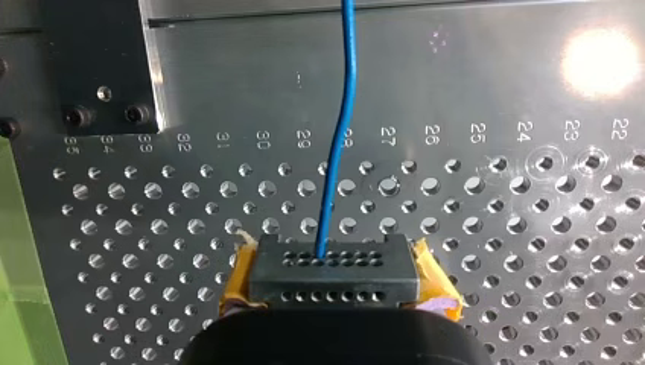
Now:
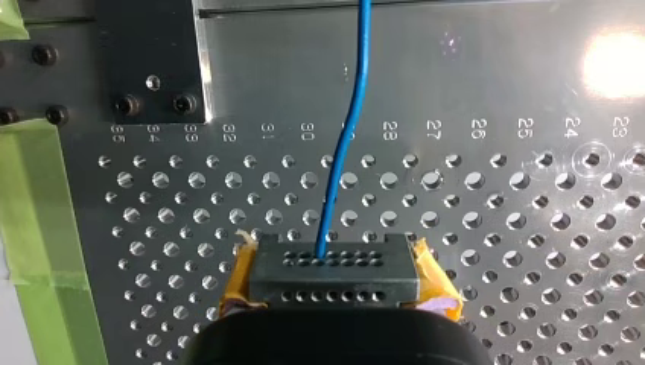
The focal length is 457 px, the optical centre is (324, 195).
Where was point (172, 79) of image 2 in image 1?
[123, 90]
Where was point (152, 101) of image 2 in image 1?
[104, 112]
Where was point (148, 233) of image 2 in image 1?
[106, 245]
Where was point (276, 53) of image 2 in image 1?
[228, 62]
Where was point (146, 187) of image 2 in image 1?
[102, 199]
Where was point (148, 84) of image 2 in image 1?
[99, 95]
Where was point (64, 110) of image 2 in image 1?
[15, 122]
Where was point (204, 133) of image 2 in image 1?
[158, 143]
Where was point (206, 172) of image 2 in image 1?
[162, 182]
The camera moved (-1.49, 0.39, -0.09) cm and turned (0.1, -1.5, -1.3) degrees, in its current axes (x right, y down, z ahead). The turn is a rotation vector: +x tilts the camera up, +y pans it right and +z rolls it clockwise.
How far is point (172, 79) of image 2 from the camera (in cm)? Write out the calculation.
Same point in image 1: (123, 90)
Lens distortion: small
With the camera's turn undone = (123, 90) rotated by (-0.1, 1.5, 1.3) degrees = (140, 88)
Parallax in x = 140 - 172 = -32 px
Pixels from centre = 140 - 324 = -184 px
Depth = (focal length × move right - pixels from centre × move ahead) / parallax = (457 × (-1.49) - (-184) × (-0.09)) / (-32) = (-680.93 - 16.56) / (-32) = -697.49 / (-32) = 21.8 cm
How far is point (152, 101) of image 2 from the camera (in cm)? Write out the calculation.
Same point in image 1: (104, 112)
Lens distortion: small
With the camera's turn undone = (104, 112) rotated by (-0.1, 1.5, 1.3) degrees = (121, 109)
Parallax in x = 121 - 152 = -31 px
Pixels from centre = 121 - 324 = -203 px
Depth = (focal length × move right - pixels from centre × move ahead) / parallax = (457 × (-1.49) - (-203) × (-0.09)) / (-31) = (-680.93 - 18.27) / (-31) = -699.2 / (-31) = 22.6 cm
